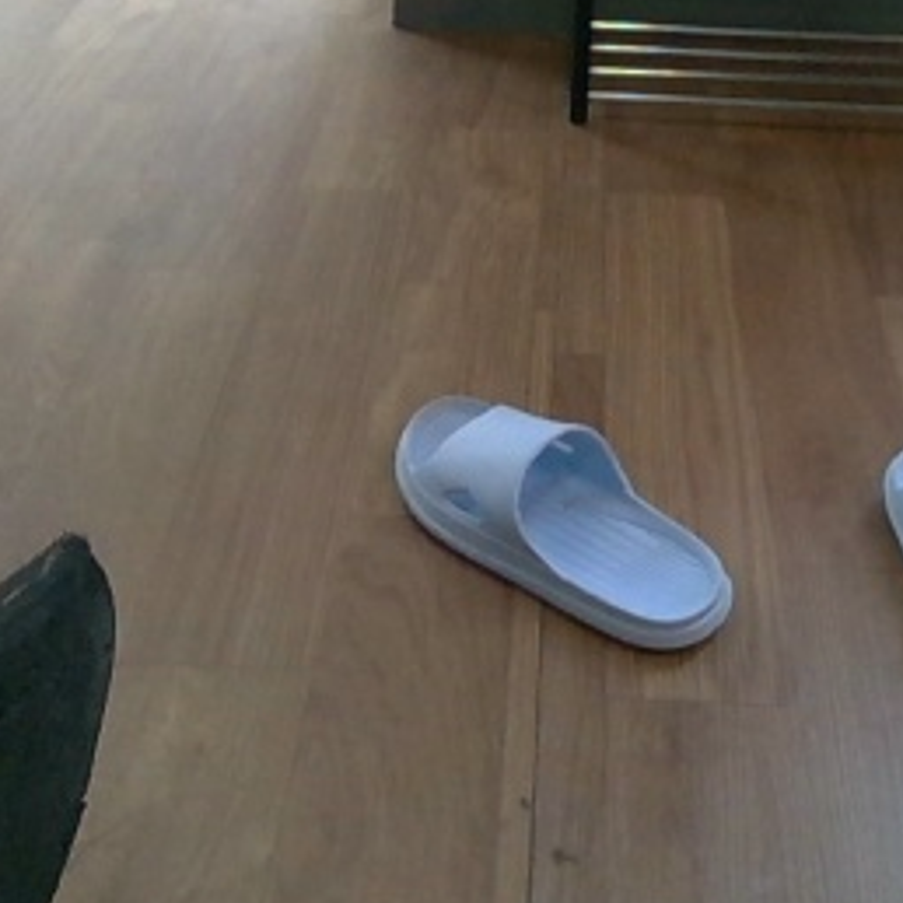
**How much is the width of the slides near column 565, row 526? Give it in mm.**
101 mm

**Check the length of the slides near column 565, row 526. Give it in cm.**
23.0 cm

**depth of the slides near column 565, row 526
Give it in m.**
0.815 m

